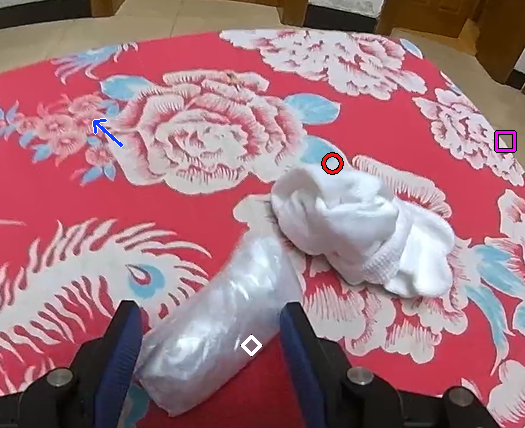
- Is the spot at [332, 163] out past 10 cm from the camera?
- Yep
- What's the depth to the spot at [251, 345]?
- 12.2 cm
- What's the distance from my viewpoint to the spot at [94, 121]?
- 19.2 cm
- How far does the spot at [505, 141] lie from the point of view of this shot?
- 130.1 cm
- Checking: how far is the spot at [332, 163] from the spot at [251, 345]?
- 11.9 cm
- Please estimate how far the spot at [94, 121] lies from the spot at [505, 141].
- 167.9 cm
